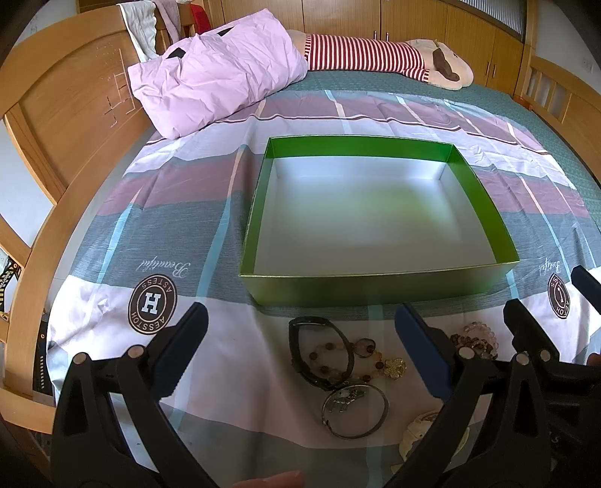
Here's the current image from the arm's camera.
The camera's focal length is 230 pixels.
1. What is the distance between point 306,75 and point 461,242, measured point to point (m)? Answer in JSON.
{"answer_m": 0.80}
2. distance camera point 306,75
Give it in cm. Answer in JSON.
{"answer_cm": 72}
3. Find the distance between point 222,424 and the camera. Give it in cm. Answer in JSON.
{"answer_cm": 16}
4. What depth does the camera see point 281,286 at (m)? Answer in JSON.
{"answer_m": 0.19}
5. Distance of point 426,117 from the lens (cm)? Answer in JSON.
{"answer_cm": 48}
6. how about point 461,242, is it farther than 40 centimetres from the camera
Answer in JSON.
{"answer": false}
